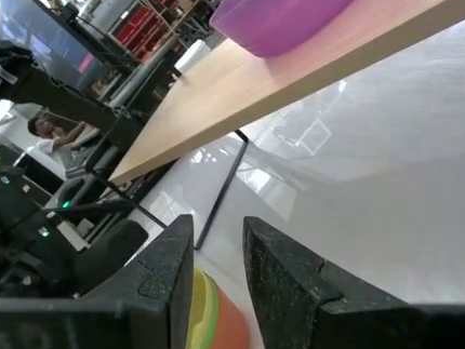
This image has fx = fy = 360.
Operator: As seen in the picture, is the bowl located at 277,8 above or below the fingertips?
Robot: In the picture, the bowl located at 277,8 is above the fingertips.
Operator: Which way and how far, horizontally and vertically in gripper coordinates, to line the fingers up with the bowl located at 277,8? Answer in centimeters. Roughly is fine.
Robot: The sideways and vertical offset from the gripper's axis to the bowl located at 277,8 is 4 cm to the right and 7 cm up.
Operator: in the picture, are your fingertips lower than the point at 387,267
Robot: No.
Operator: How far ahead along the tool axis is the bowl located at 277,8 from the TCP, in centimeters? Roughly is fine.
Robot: Looks like 14 cm.
